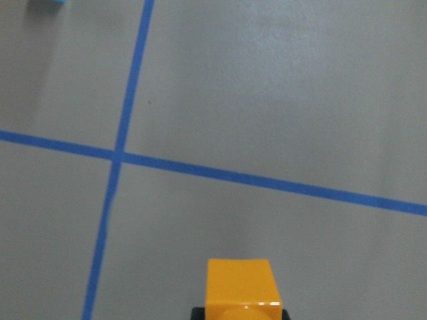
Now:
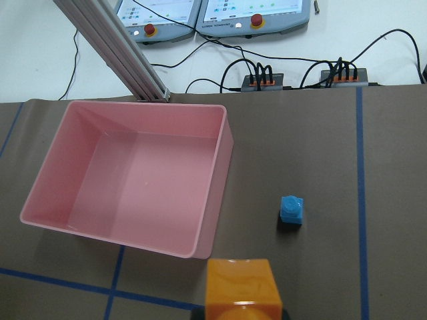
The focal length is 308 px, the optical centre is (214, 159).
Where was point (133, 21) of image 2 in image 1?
out of view
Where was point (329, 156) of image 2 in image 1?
out of view
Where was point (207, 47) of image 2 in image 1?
out of view
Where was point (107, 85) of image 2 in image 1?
out of view
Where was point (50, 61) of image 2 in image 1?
out of view
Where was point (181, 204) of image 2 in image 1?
out of view
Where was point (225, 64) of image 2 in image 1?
out of view
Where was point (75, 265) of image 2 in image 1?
out of view
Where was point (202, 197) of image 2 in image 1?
out of view
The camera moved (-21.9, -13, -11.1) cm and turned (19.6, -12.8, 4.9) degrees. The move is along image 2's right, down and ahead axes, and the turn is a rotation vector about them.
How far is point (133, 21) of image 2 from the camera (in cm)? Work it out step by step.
Same point in image 1: out of view, so can't triangulate
Estimated depth ≈ 93.0 cm
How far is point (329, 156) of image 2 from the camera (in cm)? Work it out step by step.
Same point in image 1: out of view, so can't triangulate
Estimated depth ≈ 51.9 cm
